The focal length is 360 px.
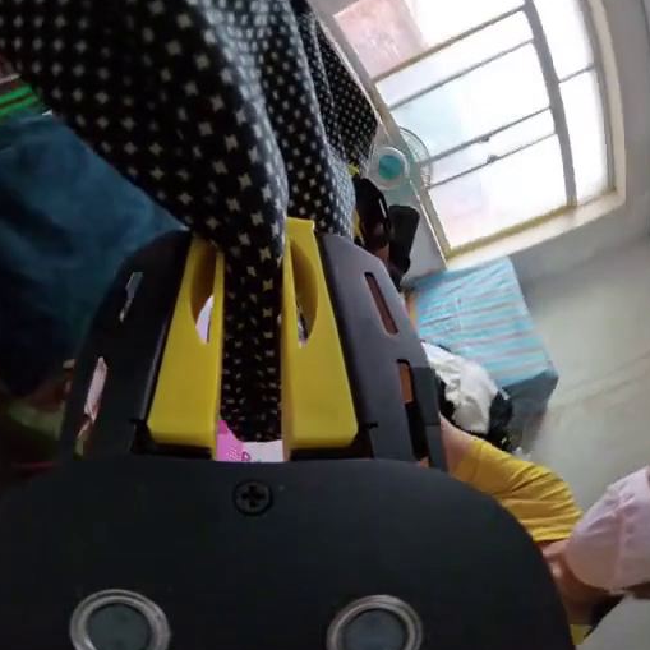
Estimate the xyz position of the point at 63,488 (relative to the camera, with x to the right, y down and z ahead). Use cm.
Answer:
(-4.0, 3.0, 4.7)

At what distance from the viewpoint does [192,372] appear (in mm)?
75

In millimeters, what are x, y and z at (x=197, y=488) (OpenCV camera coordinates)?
(-19, 27, 54)

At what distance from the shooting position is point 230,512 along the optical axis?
53 mm

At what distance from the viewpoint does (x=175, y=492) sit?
0.052 metres

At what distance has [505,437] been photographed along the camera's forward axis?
9.458 ft

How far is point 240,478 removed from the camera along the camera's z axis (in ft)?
0.186

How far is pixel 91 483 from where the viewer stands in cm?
4.9

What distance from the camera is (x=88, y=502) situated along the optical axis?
0.155 feet

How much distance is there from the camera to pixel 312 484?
0.191 feet

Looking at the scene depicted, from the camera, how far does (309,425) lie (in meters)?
0.073

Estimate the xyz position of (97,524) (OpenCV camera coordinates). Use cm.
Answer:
(-3.2, 3.4, 4.6)
